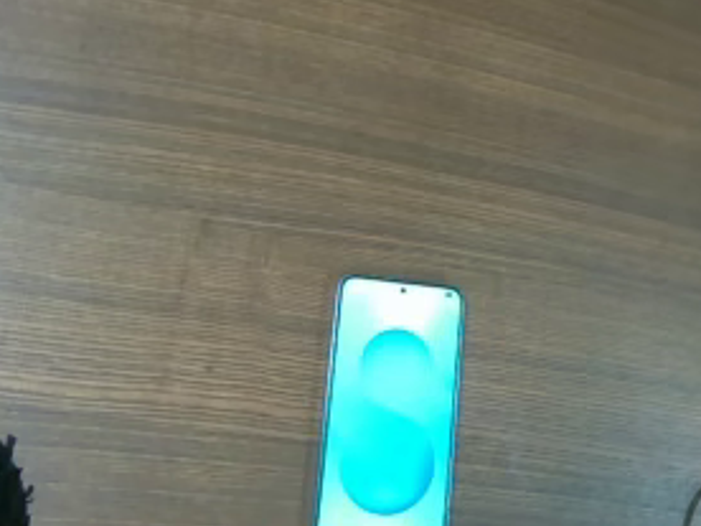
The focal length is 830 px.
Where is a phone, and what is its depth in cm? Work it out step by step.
Location: (400, 318)
Endpoints: (327, 419), (453, 429)
Size in pixels = √((453 - 327)² + (429 - 419)²) = 126 px
Physical size ≈ 6.8 cm
Distance = focal length × physical size / size in pixels = 830 × 6.8 / 126 = 44.8 cm
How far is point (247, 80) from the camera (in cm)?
44.7
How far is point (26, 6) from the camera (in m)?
0.416
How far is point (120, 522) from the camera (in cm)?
38.9
